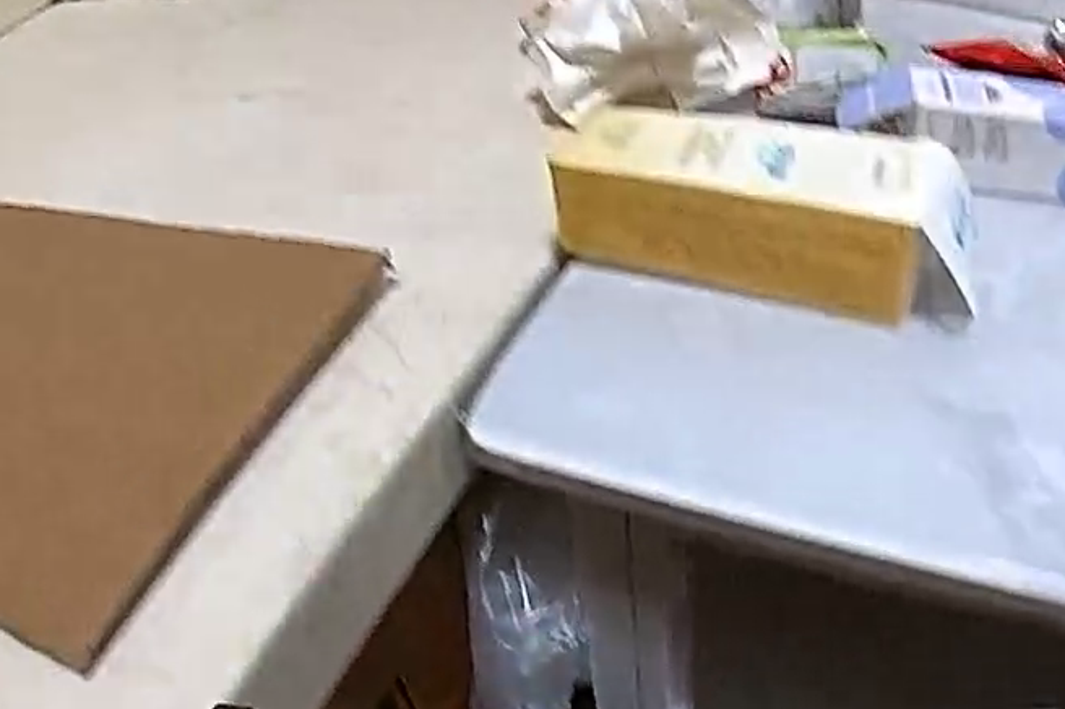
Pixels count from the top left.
Query: What's the distance between the yellow carton @ (853, 224) and the cardboard sheet @ (15, 393) in cm?
Result: Roughly 28.1 centimeters
Query: Find the depth of the cardboard sheet @ (15, 393). Measure in cm.
Result: Roughly 29.4 centimeters
Query: depth from camera for the yellow carton @ (853, 224)
Measure in cm.
Result: Roughly 29.3 centimeters
Query: How long is the yellow carton @ (853, 224) physically in cm?
Result: Roughly 13.6 centimeters
